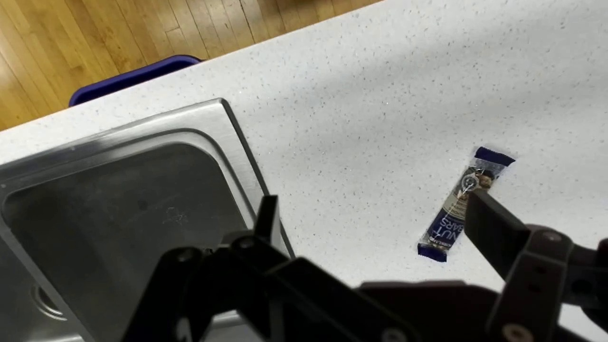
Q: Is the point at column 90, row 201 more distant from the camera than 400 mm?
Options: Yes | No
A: Yes
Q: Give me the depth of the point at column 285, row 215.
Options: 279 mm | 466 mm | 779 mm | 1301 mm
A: 466 mm
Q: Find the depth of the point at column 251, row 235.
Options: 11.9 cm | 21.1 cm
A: 11.9 cm
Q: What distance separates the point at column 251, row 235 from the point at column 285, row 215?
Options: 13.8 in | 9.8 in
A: 13.8 in
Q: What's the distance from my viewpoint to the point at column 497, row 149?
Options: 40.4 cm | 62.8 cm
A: 40.4 cm
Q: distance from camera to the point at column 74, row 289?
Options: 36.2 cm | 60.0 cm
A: 60.0 cm
